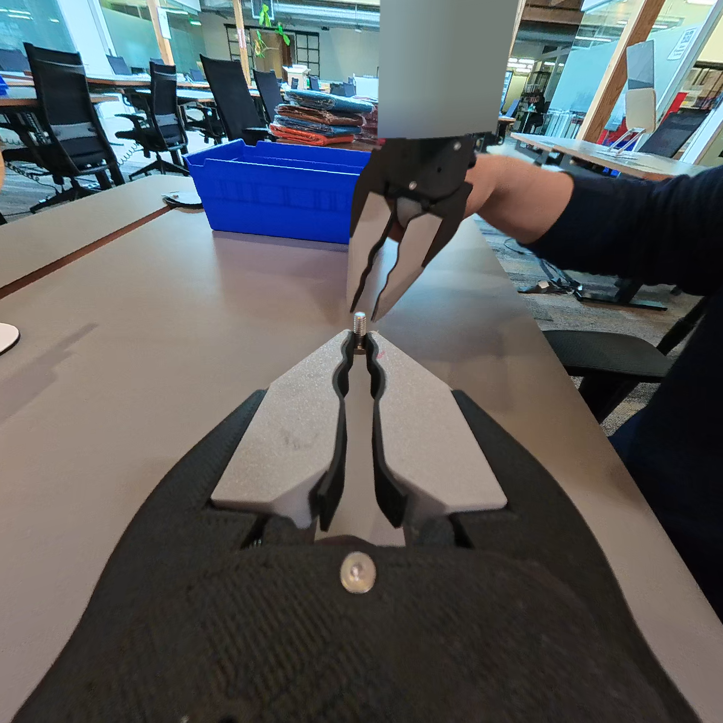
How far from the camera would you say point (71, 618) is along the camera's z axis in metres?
0.139

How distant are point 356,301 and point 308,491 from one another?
0.748 feet

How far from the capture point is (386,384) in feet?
0.322

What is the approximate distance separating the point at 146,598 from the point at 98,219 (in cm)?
65.4

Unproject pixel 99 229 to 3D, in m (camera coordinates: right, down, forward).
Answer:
(-0.401, -0.202, 0.465)

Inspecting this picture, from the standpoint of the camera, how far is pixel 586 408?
26.1 centimetres

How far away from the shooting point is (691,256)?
31.1 centimetres

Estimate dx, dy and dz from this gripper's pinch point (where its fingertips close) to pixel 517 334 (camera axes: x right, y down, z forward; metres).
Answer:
(0.174, -0.015, 0.184)

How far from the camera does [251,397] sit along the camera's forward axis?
9.3 centimetres

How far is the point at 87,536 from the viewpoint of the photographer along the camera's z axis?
16.3 centimetres

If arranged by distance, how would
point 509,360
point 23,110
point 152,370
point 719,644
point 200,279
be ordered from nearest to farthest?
point 719,644
point 152,370
point 509,360
point 200,279
point 23,110

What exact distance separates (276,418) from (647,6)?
16.080ft

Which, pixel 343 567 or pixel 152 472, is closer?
pixel 343 567

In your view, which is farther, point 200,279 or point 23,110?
point 23,110

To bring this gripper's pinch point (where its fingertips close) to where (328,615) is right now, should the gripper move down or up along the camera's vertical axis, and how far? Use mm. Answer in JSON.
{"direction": "down", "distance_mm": 53}

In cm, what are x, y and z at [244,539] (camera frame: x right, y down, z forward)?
(-2.2, 3.4, 5.8)

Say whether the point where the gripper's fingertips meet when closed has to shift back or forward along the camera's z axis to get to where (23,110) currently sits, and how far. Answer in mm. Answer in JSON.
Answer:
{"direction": "forward", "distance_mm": 1722}

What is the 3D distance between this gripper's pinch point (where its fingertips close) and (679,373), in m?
0.311

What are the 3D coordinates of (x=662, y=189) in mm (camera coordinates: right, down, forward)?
(319, -182, 322)

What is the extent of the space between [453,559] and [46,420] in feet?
0.945

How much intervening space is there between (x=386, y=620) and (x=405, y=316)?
0.322m

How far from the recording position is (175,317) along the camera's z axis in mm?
314

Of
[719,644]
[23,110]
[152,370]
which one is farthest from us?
[23,110]

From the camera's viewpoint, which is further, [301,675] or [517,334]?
[517,334]

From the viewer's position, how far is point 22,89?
213.9 cm

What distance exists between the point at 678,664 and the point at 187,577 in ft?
0.744

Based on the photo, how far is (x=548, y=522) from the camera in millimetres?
61
